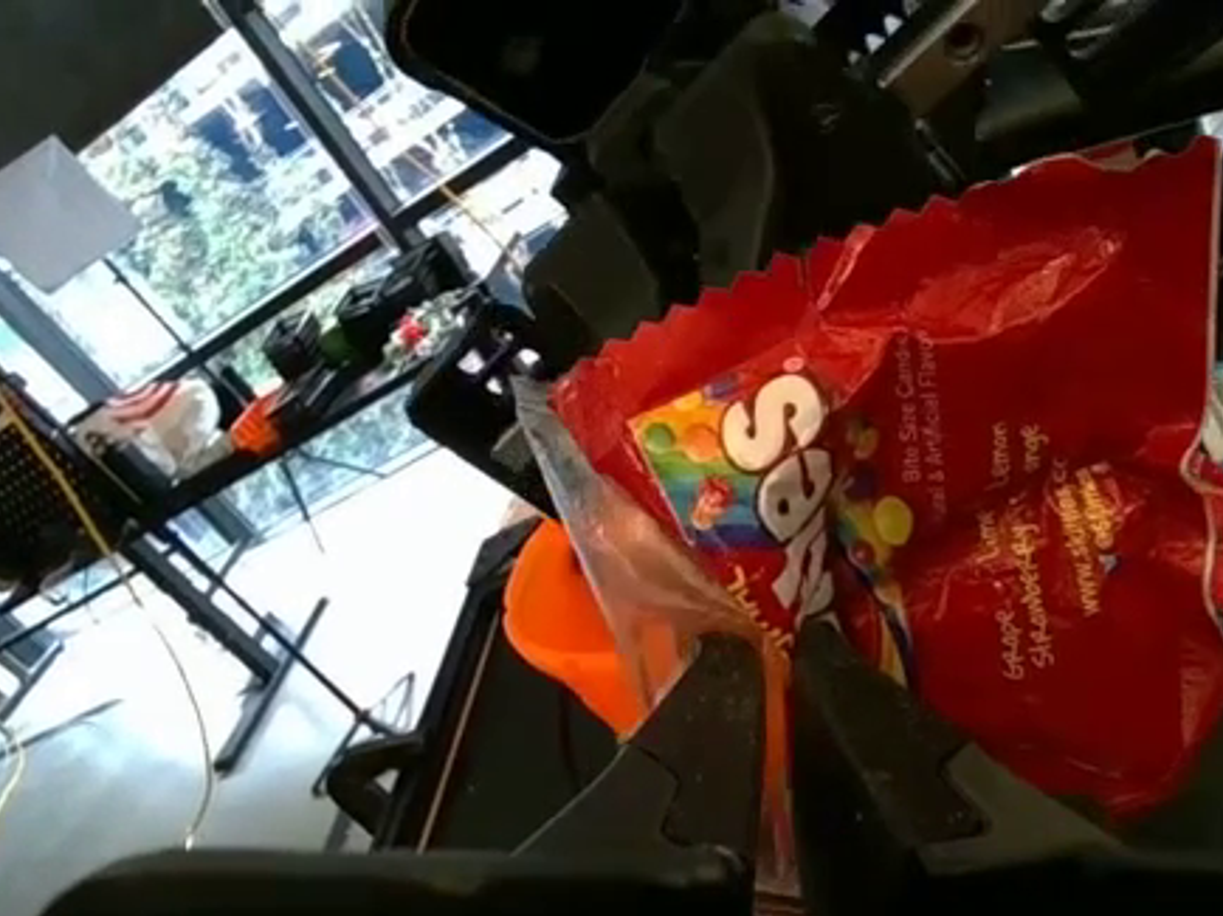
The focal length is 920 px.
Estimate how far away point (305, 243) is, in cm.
347.8
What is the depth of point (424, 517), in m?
3.44
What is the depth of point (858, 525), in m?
0.10
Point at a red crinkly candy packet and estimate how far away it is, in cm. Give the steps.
Position in the image: (897, 426)
Edge pixels: (632, 493), (1181, 475)
Apparent span = √((1181 - 632)² + (493 - 475)²) = 549 px
True span ≈ 6.0 cm
Depth = focal length · true span / apparent span = 920 · 6.0 / 549 = 10.1 cm
